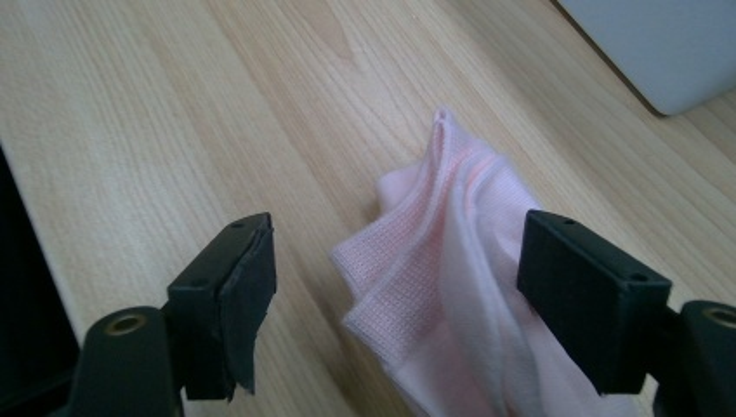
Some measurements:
[request] Give me the direct distance from the surface at (691, 77) to the surface at (479, 364). Answer in meters. Answer in JSON.
[reply] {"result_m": 0.140}
[request] Give me the direct distance from the surface at (325, 271) to the surface at (106, 99). Answer in meters. Answer in JSON.
[reply] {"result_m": 0.102}
[request] Estimate how far the surface at (49, 377) lies from the surface at (592, 200) in the physical scene. Answer in meters. Answer in JSON.
[reply] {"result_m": 0.180}
[request] what depth is the surface at (49, 377) at
Answer in meters. Answer in JSON.
[reply] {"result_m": 0.099}
[request] Which is further into the scene, the surface at (325, 271) or the surface at (624, 202)? Answer in JSON.
[reply] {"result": "surface at (624, 202)"}
[request] How far away from the viewer does the surface at (479, 364) sit (meters)? Answer in JSON.
[reply] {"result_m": 0.086}
